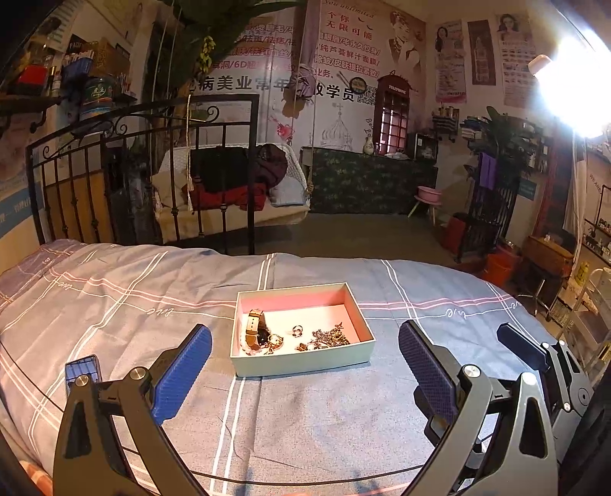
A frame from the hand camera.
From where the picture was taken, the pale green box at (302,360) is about 0.30 m away.
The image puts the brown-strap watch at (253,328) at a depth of 0.33 m.
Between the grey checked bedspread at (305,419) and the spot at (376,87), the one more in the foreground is the grey checked bedspread at (305,419).
